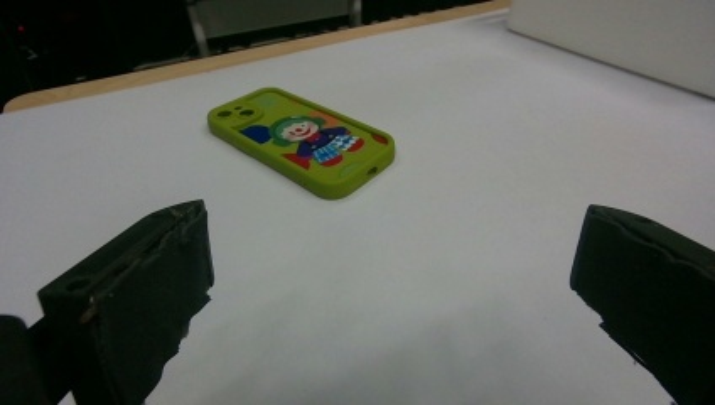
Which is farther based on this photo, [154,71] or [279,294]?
[154,71]

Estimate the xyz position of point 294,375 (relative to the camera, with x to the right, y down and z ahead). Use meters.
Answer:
(-0.028, 0.076, 0.161)

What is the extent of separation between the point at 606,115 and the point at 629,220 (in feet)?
1.00

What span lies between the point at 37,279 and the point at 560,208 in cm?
31.1

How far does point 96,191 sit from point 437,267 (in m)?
0.23

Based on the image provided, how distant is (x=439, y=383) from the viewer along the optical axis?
0.16 meters

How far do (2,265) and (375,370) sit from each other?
0.21 meters

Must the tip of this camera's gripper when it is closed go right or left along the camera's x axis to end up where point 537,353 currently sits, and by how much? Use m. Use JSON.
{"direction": "right", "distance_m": 0.073}

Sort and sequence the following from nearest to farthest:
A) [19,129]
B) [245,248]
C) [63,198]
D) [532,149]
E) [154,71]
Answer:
[245,248] → [63,198] → [532,149] → [19,129] → [154,71]

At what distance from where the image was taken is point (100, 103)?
345 mm

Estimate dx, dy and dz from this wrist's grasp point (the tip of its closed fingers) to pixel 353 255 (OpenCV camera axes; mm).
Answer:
(-12, 22, 96)

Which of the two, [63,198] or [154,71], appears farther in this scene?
[154,71]

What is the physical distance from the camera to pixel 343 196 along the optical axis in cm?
24.2

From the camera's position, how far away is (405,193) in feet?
0.81

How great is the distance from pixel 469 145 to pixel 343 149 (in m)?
0.10

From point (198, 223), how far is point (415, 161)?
0.688 ft

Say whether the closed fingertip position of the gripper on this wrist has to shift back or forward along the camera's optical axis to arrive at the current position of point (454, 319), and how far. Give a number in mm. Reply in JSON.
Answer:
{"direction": "forward", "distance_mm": 66}

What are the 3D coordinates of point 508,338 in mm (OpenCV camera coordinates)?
(72, 64, 173)

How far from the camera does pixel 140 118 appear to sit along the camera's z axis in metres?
0.32

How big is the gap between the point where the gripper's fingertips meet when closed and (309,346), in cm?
8.8

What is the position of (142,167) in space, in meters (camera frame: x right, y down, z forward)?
(-0.159, -0.026, 0.270)

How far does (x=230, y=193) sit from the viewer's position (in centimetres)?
24.8

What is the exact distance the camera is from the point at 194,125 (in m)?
0.31

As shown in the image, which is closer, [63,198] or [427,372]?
[427,372]

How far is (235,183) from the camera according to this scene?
0.839 ft

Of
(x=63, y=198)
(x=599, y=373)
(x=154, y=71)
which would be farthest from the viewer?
(x=154, y=71)

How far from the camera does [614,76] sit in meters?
0.38
